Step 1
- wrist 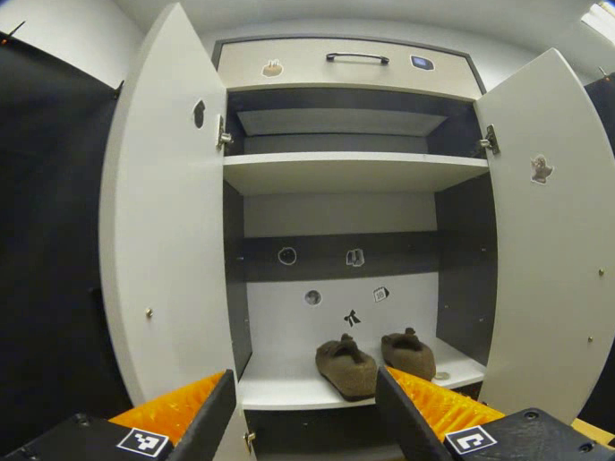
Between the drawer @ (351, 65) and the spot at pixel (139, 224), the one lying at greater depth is the drawer @ (351, 65).
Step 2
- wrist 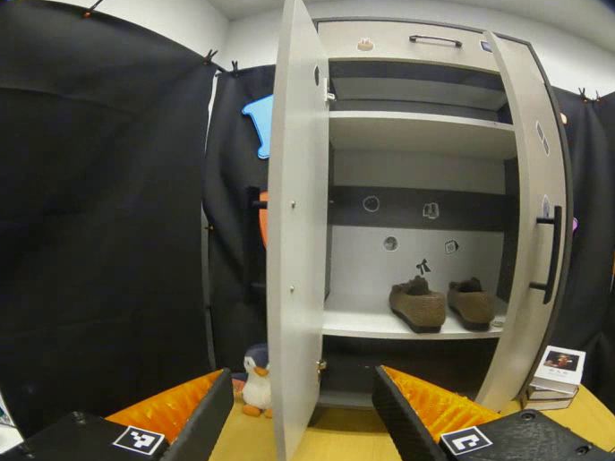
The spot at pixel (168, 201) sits 87.4 centimeters from the camera.
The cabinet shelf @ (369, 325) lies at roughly 50.0 centimeters from the camera.
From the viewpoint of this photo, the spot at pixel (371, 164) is 70.9 centimeters away.
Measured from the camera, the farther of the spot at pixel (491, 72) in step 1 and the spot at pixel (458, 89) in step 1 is the spot at pixel (491, 72) in step 1.
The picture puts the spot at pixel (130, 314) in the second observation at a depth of 71.5 centimeters.
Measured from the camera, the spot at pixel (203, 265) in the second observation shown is 112.0 centimeters away.
